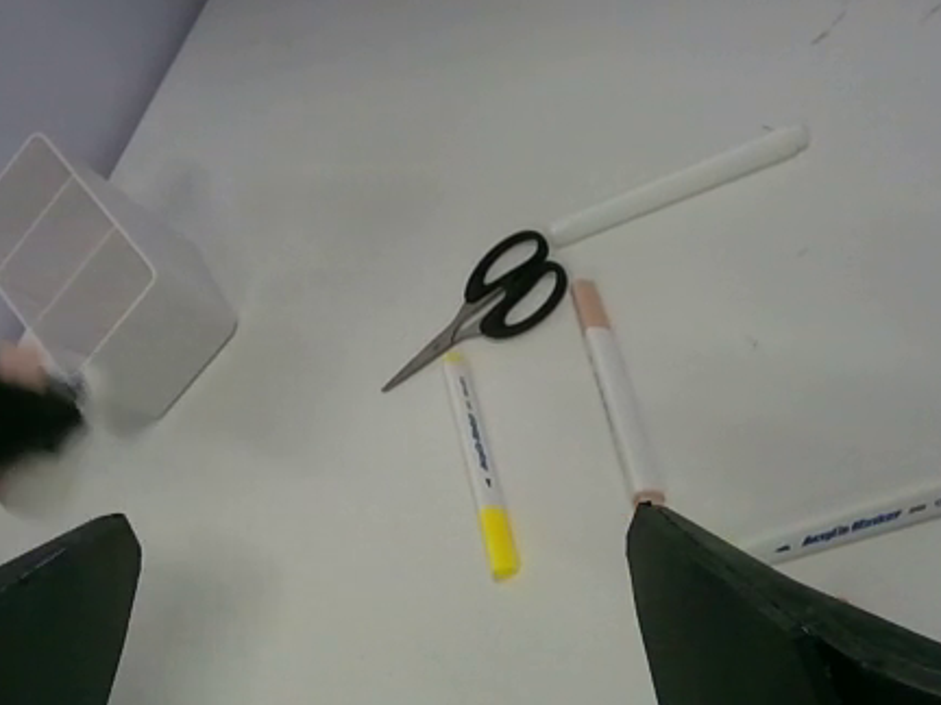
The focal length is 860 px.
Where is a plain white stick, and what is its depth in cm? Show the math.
Pixel: (787, 142)
Edges: (550, 237), (807, 135)
Apparent span = sqrt((807 - 550)^2 + (237 - 135)^2) = 277 px
True span: about 12.1 cm
Depth = focal length * true span / apparent span = 860 * 12.1 / 277 = 37.6 cm
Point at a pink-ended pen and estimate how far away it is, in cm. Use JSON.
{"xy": [608, 366], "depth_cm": 37.4}
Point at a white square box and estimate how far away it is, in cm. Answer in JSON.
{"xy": [118, 299], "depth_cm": 57.0}
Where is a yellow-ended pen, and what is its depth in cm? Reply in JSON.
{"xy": [502, 551], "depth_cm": 37.2}
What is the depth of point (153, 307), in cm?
53.2
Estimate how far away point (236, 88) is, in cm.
73.1
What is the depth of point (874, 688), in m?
0.071
